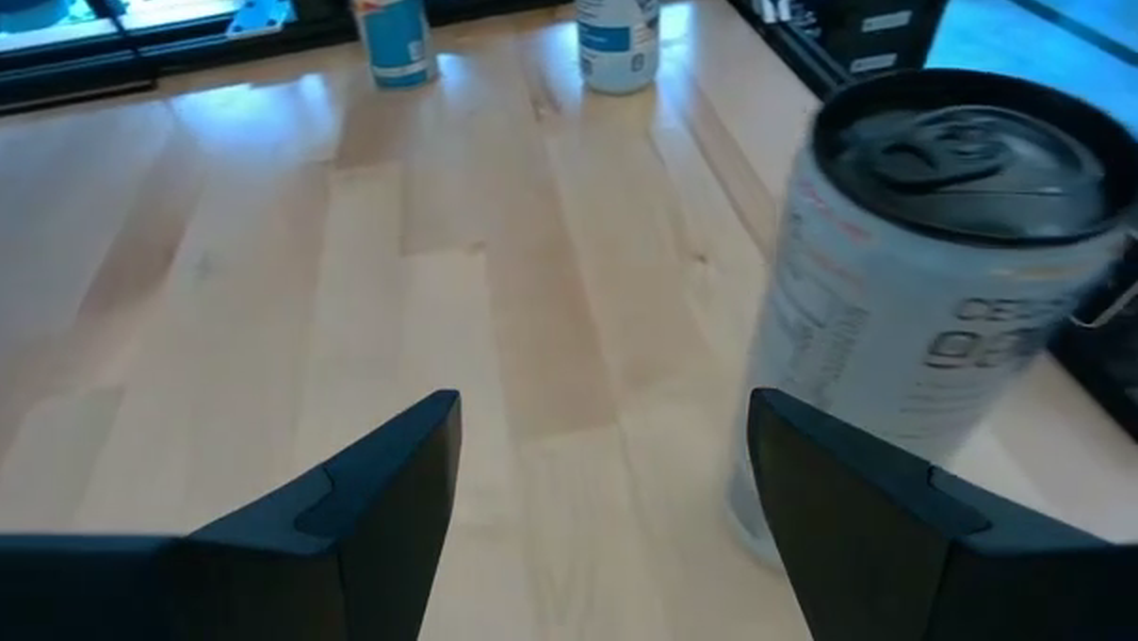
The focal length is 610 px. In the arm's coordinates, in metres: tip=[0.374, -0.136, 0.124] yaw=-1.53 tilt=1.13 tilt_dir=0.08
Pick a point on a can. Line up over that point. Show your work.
Can: pixel (959, 206)
Spot straight below the gripper: below the picture
Gap right in the picture ≈ 0.065 m
Gap up in the picture ≈ 0.022 m
Picture right, in the arm's axes = (cos(yaw), sin(yaw)) = (cos(-1.53), sin(-1.53)) = (0.041, -0.999)
Picture up, in the arm's axes = (-sin(yaw), cos(yaw)) = (0.999, 0.041)
Move = gap right × picture right + gap up × picture up = 0.065 × (0.041, -0.999) + 0.022 × (0.999, 0.041) = (0.025, -0.064) m
New position = tip + move = (0.374, -0.136) + (0.025, -0.064) = (0.399, -0.200) m
Length of the move = √(0.025² + (-0.064)²) = 0.069 m
Lined up before the move (within 0.02 m)? 0.069 ≥ 0.02, so no
